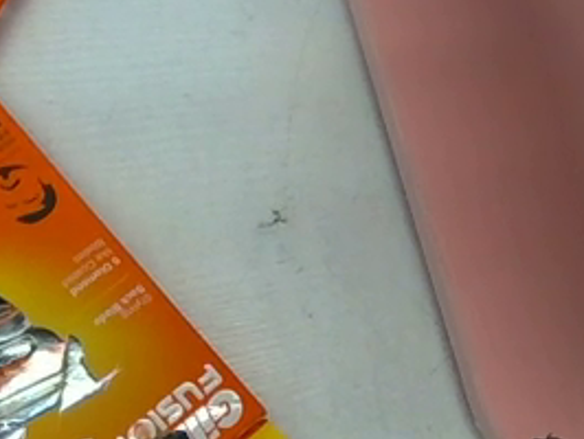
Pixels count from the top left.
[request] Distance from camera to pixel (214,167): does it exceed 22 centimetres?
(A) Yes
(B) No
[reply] A
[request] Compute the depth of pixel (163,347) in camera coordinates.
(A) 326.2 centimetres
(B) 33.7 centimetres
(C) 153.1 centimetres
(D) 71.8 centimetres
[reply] B
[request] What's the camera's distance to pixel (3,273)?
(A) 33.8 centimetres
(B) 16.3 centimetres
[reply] A
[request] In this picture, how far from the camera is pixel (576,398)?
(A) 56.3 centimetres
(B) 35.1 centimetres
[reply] B
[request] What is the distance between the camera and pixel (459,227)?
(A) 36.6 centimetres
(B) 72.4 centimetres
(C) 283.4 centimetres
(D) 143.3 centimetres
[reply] A
